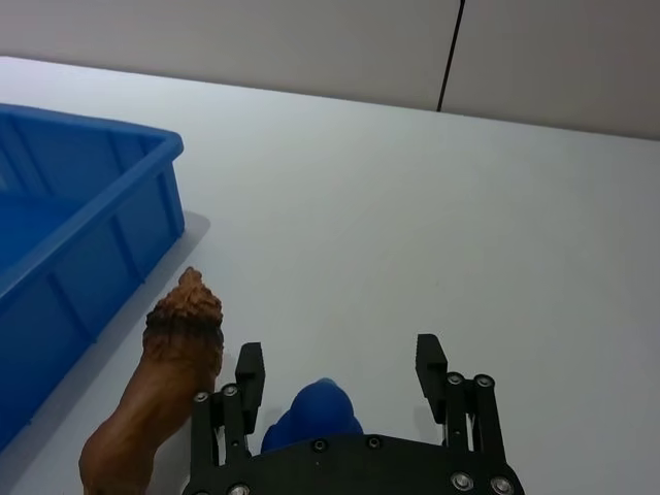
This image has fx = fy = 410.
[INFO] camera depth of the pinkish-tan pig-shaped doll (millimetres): pinkish-tan pig-shaped doll not visible
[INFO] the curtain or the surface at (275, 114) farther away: no curtain in view
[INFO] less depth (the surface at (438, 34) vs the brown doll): brown doll
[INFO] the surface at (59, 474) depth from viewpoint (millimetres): 175
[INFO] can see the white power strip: no
